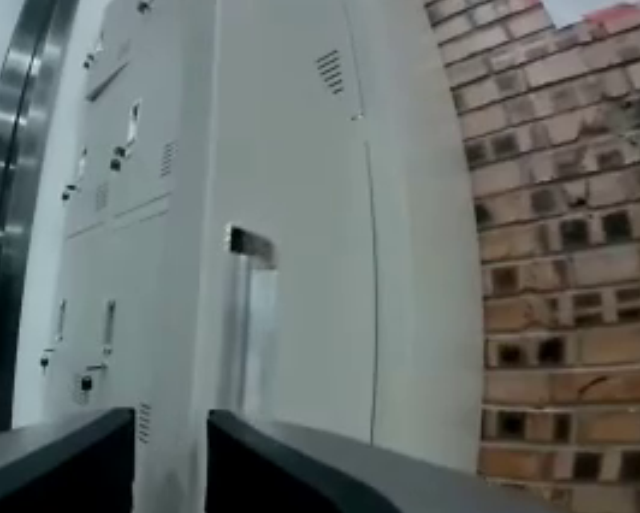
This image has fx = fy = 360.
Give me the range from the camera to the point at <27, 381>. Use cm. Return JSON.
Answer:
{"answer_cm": 70.7}
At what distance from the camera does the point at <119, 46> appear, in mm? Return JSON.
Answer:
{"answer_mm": 820}
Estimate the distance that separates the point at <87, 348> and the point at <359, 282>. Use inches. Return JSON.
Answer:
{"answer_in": 23.8}
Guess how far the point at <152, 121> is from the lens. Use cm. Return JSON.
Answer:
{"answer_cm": 65.3}
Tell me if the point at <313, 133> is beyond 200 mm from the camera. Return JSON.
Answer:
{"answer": true}
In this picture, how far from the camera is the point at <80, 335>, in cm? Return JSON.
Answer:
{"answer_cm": 66.9}
